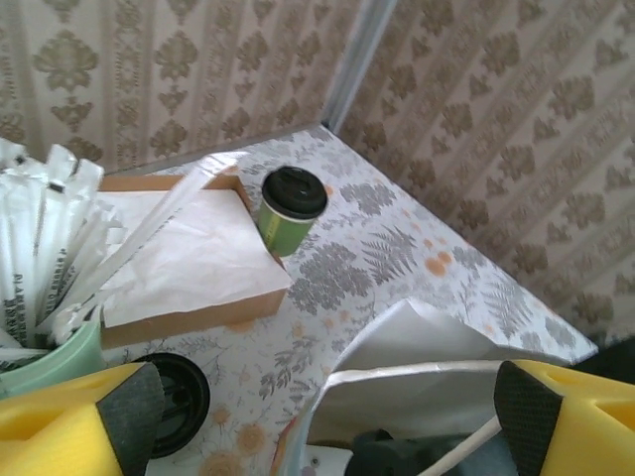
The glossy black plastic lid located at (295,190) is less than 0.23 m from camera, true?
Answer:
No
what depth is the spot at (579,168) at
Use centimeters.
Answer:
65.8
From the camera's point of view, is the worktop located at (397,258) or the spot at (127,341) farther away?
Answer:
worktop located at (397,258)
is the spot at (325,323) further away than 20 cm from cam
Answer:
Yes
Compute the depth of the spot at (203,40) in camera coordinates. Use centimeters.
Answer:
54.9
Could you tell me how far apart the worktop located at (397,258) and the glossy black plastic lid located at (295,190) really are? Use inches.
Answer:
10.1
